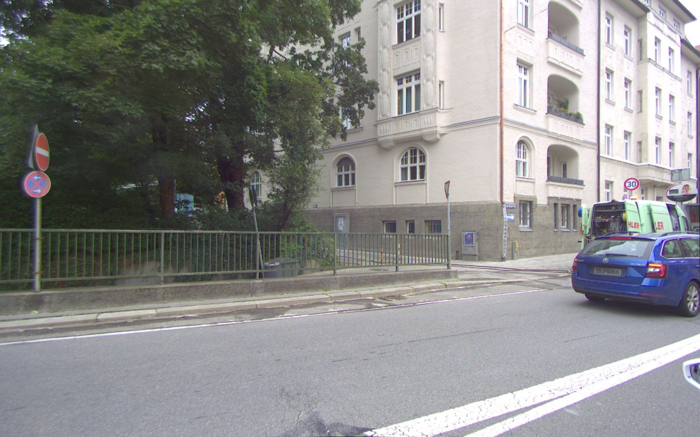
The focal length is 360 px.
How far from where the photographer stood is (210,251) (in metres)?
13.0

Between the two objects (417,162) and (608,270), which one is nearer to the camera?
(608,270)

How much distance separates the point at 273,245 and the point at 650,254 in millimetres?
11535

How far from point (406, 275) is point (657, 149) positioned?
28.6 metres

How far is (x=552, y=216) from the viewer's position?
66.4ft

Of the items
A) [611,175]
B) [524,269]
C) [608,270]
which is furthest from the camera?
[611,175]

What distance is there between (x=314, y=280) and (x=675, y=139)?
114 feet

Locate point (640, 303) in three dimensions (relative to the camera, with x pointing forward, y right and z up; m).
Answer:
(6.52, 5.23, -1.43)

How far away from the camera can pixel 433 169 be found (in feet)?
63.4

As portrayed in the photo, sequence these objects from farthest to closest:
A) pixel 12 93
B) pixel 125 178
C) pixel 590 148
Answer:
pixel 590 148 → pixel 125 178 → pixel 12 93

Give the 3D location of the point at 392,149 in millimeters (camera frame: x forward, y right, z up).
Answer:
(20955, 2331, 4019)

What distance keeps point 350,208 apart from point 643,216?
574 inches

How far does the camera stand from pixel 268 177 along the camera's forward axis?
1384 cm

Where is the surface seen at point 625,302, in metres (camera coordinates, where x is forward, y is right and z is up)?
(7.00, 5.32, -1.52)

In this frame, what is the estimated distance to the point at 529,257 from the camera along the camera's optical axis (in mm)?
17317

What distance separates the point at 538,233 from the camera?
19.1 meters

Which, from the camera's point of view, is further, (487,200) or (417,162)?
(417,162)

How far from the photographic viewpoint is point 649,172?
2610 centimetres

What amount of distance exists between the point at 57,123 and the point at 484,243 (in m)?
17.0

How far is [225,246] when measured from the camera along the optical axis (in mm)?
13384

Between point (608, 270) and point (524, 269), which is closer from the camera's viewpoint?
point (608, 270)

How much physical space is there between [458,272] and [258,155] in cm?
1003

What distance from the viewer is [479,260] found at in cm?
1634
